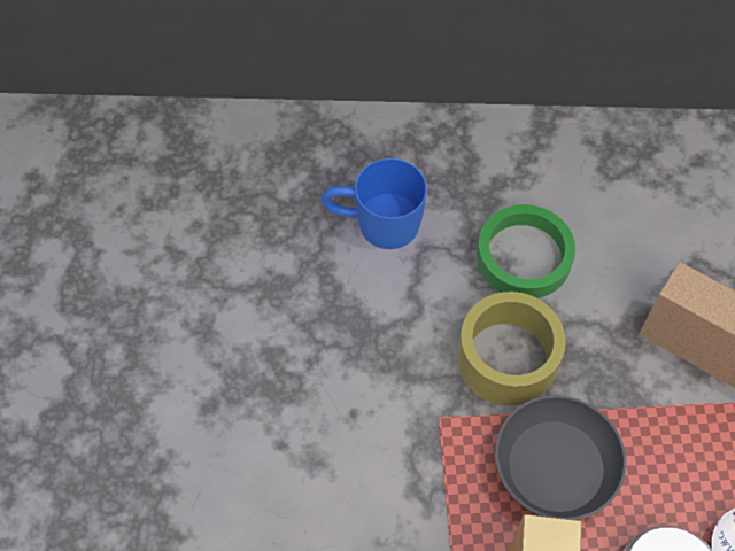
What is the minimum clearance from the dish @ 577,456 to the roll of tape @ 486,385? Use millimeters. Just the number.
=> 10
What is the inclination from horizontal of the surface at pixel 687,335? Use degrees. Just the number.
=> 90
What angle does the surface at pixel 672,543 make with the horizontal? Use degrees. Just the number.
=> 0
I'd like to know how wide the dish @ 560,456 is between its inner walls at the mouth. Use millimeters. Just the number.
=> 112
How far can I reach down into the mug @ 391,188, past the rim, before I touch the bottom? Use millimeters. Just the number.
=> 59
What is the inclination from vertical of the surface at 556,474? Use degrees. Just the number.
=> 90
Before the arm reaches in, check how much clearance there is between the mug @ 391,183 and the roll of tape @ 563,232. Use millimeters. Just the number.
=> 60
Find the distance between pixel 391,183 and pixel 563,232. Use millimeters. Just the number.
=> 182
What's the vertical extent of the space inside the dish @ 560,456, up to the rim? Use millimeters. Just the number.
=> 27
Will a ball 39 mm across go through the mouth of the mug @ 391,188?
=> yes
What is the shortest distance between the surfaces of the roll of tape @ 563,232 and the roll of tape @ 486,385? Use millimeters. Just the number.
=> 19
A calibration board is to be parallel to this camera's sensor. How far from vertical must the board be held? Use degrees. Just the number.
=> 62
